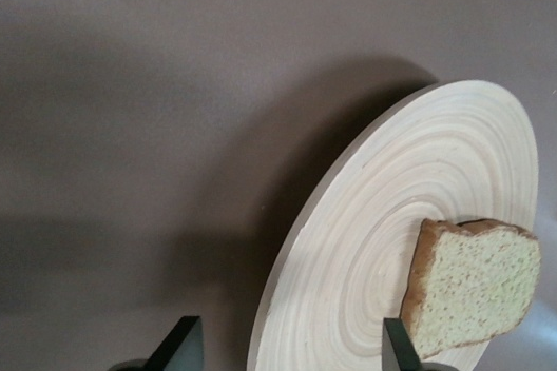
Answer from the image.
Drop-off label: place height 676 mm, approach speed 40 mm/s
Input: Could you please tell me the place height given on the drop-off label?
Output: 676 mm
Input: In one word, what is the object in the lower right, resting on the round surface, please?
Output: Bread
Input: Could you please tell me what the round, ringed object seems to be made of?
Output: Light-coloured wood or bamboo
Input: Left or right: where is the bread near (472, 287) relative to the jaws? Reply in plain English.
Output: right
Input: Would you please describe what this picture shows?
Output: A slice of bread sits on a round, pale wooden plate on a grey-brown surface, with dark gripper fingers visible at the bottom edge.
